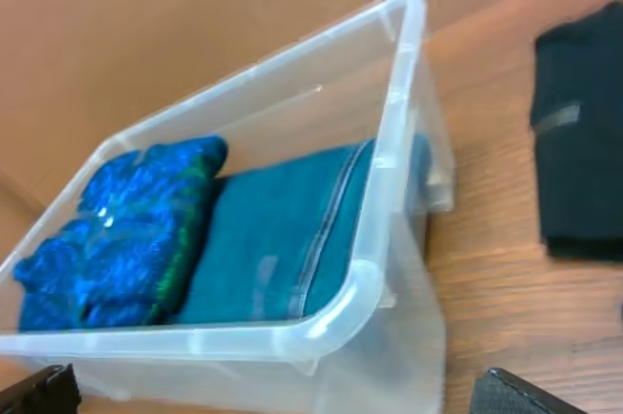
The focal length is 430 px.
<question>In this image, how far are the gripper's fingertips from the container seen at <186, 343>? Measure in m. Just the number.</question>
<answer>0.096</answer>
